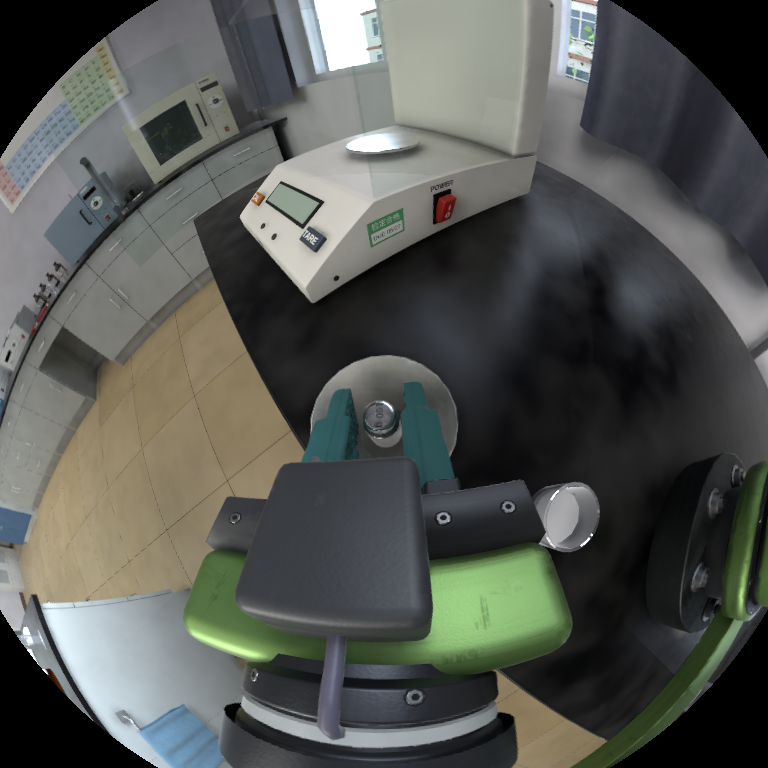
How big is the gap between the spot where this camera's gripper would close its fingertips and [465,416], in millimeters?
66

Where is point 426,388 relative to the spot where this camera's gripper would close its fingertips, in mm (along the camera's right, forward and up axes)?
(29, 11, 10)

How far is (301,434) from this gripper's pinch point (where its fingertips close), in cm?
7.1

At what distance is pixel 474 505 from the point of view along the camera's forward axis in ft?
0.208

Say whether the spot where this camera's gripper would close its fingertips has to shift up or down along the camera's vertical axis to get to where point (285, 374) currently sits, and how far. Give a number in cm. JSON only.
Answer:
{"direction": "up", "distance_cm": 2.1}

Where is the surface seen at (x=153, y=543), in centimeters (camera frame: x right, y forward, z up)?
(-122.7, 86.8, -84.9)

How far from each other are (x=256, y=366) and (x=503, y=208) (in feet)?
1.173

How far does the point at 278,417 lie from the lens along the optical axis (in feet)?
3.562

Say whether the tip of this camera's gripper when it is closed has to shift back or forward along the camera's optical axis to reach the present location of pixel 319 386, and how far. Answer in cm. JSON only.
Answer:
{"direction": "forward", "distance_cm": 4.6}

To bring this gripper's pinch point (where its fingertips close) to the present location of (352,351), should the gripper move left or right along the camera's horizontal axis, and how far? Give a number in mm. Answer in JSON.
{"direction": "left", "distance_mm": 23}

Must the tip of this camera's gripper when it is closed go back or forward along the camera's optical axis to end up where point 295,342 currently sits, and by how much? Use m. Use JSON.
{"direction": "forward", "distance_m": 0.066}

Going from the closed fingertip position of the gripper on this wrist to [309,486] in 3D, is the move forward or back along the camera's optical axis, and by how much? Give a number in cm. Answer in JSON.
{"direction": "back", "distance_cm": 10.8}

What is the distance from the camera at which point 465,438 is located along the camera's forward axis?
0.176 m

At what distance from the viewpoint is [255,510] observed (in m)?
0.069

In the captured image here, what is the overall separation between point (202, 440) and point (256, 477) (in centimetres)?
37.8

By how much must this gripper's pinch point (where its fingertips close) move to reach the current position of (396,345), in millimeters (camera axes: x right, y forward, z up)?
(12, 53, 43)

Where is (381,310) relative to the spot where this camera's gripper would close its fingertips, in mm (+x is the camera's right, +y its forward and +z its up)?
(0, 69, 76)

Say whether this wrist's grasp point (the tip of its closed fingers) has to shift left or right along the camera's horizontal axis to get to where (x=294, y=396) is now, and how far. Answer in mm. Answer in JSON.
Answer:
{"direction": "left", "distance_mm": 68}

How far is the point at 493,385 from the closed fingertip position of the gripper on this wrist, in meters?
0.091

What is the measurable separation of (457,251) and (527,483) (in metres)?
0.228
